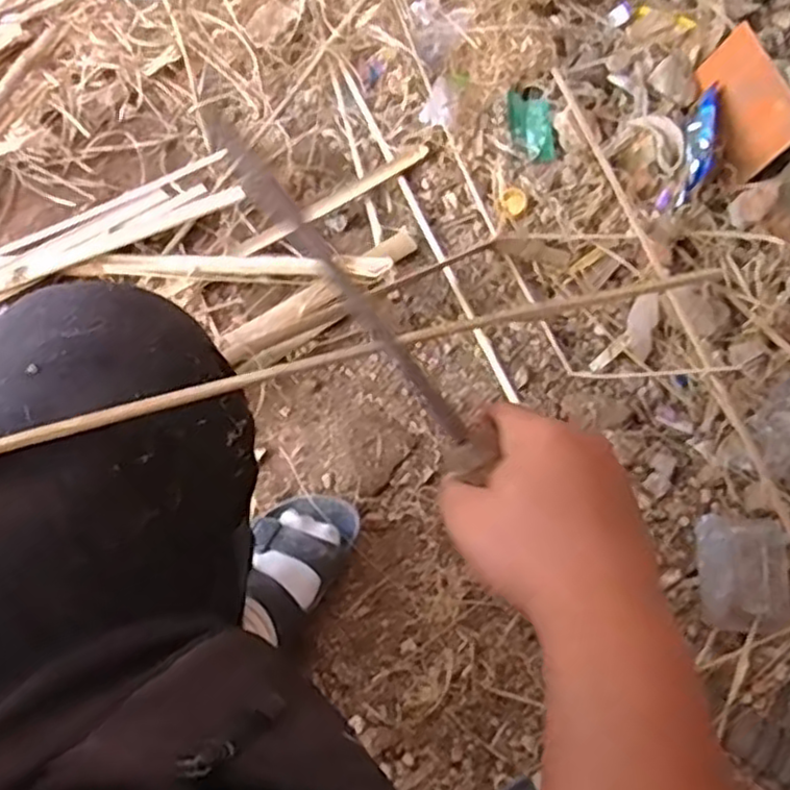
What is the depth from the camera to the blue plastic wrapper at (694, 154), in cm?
96.2
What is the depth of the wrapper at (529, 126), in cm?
101.6
